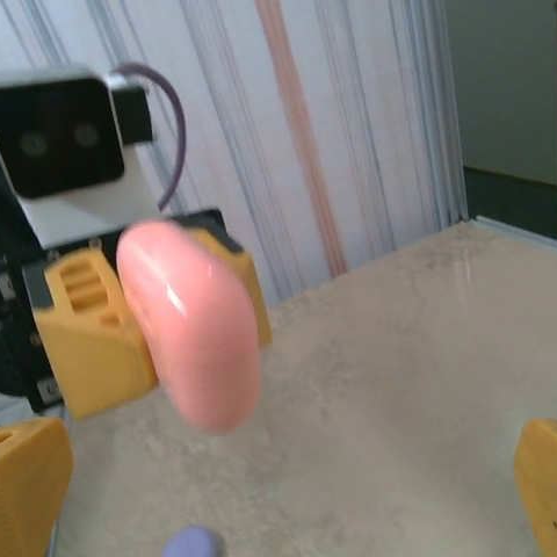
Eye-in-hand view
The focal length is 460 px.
Give me the longest visible dimension of the pink case.
(A) 6 cm
(B) 12 cm
(C) 25 cm
-> (A)
How far does the pink case lie from the point of view of this shot?
(A) 16 cm
(B) 10 cm
-> (B)
